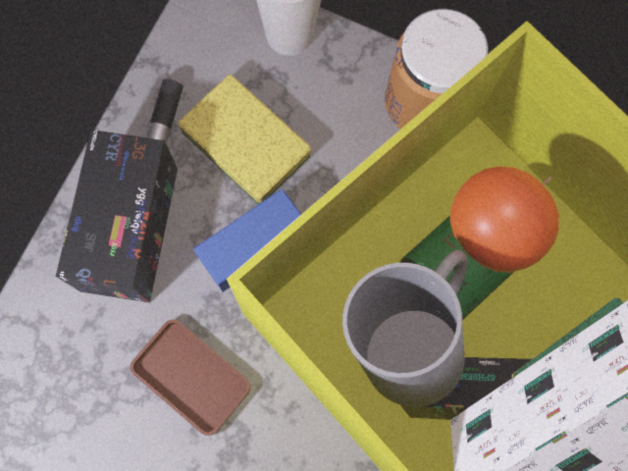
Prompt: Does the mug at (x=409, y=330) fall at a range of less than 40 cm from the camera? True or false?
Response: False

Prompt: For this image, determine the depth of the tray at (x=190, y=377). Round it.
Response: 69 cm

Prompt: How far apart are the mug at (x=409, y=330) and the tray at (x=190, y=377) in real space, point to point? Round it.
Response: 20 cm

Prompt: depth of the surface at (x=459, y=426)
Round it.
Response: 55 cm

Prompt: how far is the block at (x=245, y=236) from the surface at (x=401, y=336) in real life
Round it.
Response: 16 cm

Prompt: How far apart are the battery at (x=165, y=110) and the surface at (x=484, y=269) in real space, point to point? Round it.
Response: 33 cm

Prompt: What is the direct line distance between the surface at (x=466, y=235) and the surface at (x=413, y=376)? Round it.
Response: 12 cm

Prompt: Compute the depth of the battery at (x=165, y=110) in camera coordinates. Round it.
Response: 73 cm

